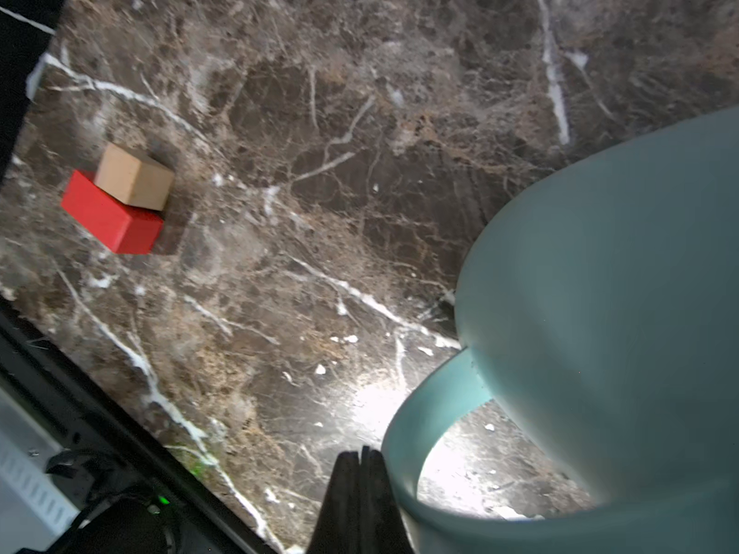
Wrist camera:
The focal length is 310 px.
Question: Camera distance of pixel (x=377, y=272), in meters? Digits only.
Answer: 0.202

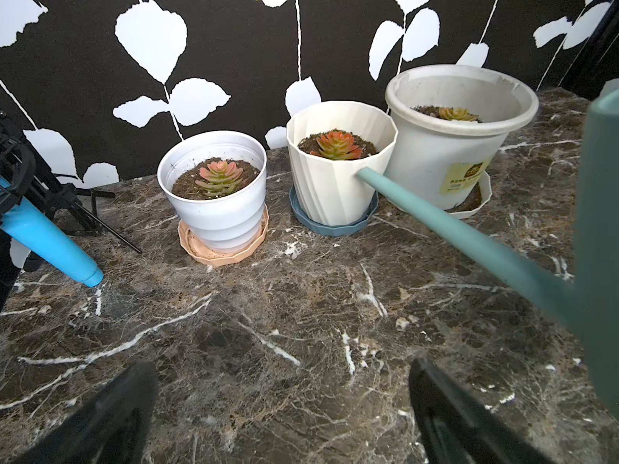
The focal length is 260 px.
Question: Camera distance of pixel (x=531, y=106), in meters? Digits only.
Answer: 0.316

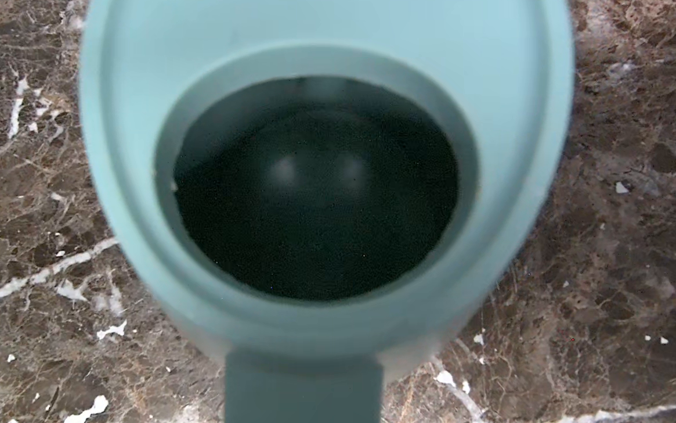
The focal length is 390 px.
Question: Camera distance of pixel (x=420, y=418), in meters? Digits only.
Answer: 0.211

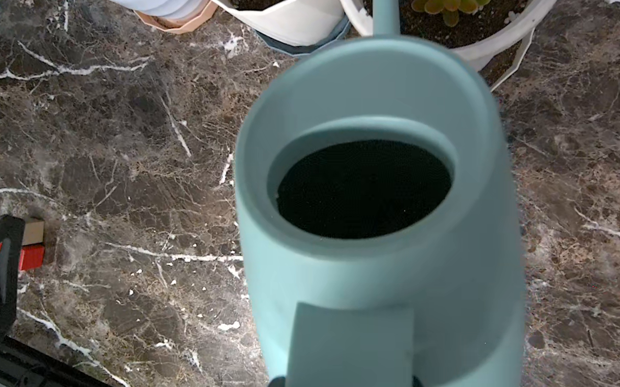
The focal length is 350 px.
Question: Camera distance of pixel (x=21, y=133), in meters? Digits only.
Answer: 0.556

